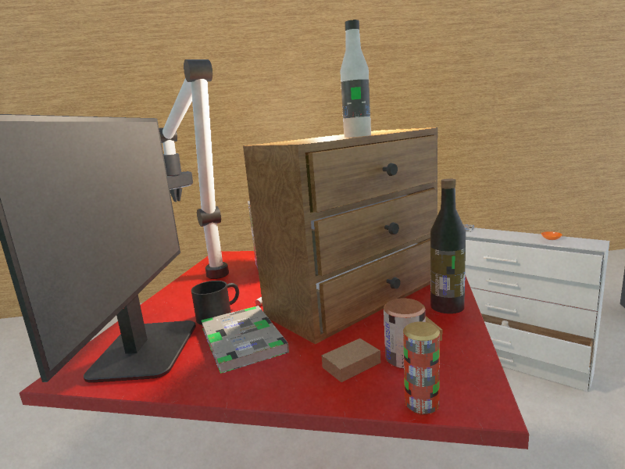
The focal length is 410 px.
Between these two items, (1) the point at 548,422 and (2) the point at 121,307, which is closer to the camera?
(2) the point at 121,307

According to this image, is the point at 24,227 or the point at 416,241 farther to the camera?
the point at 416,241

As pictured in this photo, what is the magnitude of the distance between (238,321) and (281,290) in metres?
0.127

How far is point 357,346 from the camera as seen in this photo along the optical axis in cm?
77.2

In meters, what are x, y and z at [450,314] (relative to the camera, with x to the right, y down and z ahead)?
(0.313, 0.182, 0.922)

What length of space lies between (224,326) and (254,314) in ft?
0.252

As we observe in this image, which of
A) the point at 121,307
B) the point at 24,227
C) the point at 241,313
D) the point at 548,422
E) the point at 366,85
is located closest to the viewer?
the point at 24,227

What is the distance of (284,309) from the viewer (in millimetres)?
907

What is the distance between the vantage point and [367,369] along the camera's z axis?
745mm

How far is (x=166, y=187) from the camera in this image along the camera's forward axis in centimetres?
105.8

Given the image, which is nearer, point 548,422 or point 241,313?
point 241,313

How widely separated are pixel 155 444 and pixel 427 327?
1.746 meters

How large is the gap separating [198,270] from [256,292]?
31.7 centimetres

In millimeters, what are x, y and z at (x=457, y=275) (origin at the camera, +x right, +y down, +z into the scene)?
(322, 91, 902)

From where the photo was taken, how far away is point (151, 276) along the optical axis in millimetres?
924

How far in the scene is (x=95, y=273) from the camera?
70.1cm

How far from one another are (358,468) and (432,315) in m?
1.051

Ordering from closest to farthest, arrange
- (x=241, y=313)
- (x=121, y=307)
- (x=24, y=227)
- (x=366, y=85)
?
(x=24, y=227) → (x=121, y=307) → (x=366, y=85) → (x=241, y=313)

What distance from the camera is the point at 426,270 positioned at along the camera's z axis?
1.053 metres

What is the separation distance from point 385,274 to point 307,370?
30.3 cm

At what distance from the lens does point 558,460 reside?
5.267ft

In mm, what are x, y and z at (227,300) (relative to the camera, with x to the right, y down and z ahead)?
(-206, 161, 987)

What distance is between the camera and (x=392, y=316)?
0.716 metres
